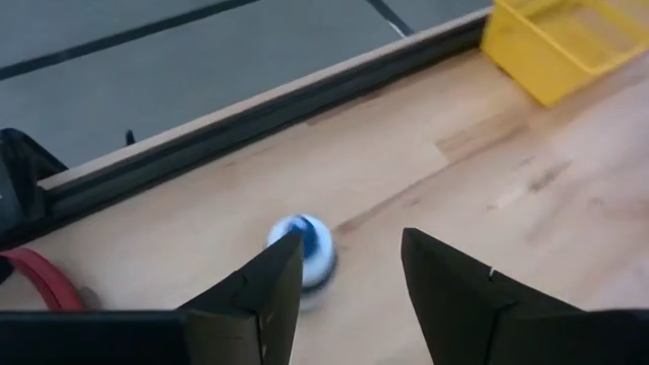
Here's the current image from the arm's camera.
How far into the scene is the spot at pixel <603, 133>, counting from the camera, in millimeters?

303 millimeters

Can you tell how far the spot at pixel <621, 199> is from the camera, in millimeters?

269 millimeters

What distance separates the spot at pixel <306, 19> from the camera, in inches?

62.9 inches

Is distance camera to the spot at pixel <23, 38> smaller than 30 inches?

Nope

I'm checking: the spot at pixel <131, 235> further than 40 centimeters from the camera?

Nope

